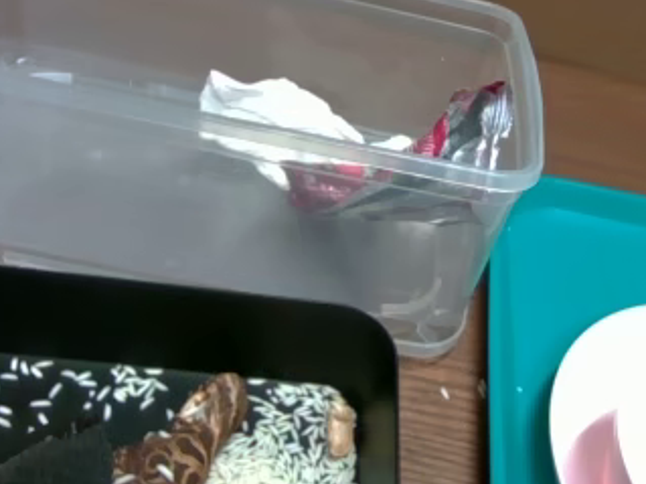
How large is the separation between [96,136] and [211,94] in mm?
113

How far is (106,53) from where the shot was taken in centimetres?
43.5

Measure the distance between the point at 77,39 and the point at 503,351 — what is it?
0.321 meters

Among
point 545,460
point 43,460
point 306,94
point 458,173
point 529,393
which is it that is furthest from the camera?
point 306,94

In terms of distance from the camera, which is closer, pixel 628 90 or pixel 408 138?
pixel 408 138

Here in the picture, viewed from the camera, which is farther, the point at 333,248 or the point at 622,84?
the point at 622,84

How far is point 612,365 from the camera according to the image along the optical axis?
0.289 meters

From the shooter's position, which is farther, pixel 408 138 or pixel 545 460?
pixel 408 138

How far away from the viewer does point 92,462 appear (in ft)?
0.322

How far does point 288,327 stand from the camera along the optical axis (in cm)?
26.9

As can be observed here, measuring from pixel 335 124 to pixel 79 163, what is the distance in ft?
0.536

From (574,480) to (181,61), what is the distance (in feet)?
1.091

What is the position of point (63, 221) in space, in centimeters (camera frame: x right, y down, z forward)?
(-10.7, -0.9, 29.6)

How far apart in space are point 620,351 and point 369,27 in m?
0.231

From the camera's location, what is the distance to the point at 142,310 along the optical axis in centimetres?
26.9

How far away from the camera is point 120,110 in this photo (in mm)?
245

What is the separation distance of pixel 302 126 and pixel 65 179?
5.50 inches

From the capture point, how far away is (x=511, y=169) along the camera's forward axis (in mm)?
255

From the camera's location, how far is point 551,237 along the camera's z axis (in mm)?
380

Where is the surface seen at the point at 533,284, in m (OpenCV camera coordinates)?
(0.115, 0.023, 0.348)

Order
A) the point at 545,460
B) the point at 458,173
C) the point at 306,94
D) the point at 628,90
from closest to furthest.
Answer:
the point at 458,173 < the point at 545,460 < the point at 306,94 < the point at 628,90

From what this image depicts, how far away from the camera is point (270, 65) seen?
0.418 metres

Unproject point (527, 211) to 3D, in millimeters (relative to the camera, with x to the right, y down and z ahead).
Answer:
(127, -19, 395)
